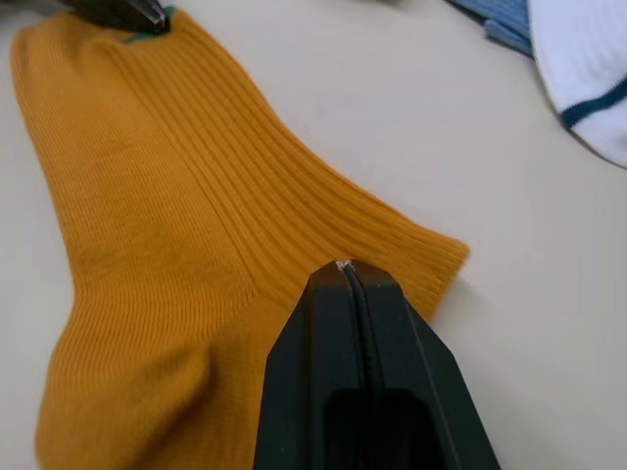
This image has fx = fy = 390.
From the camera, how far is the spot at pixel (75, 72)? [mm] About 151 mm from the camera.
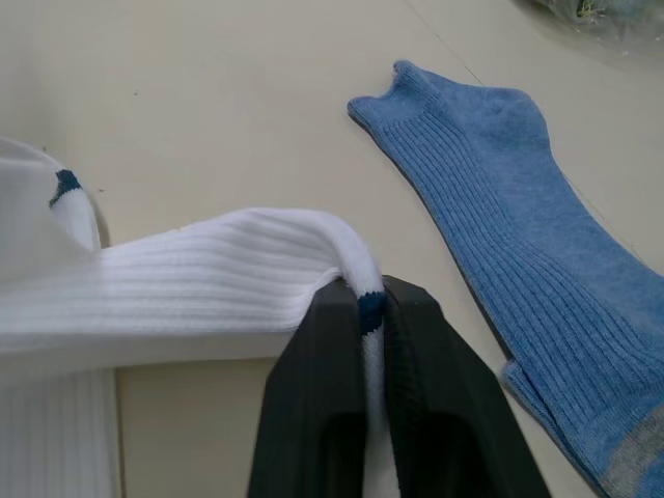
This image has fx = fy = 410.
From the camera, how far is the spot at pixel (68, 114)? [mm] About 157 mm from the camera.
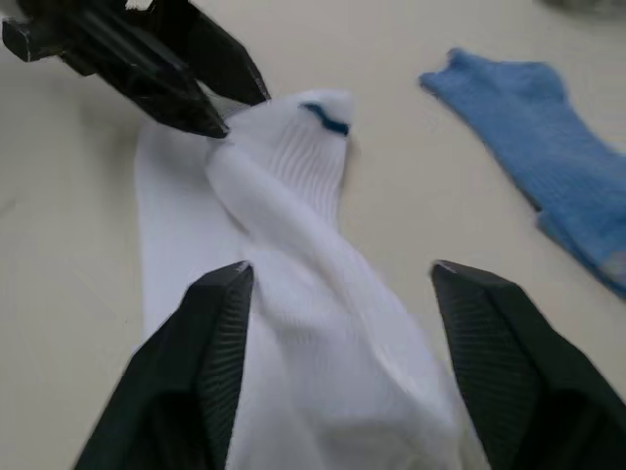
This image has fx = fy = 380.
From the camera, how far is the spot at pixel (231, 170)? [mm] About 171 mm from the camera.
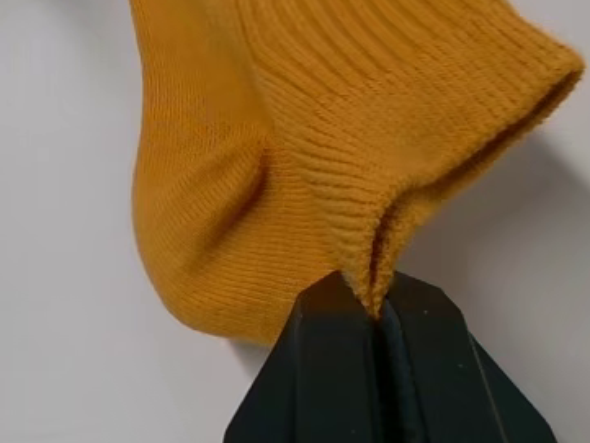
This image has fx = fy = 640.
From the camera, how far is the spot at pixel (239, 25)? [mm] About 128 mm from the camera.
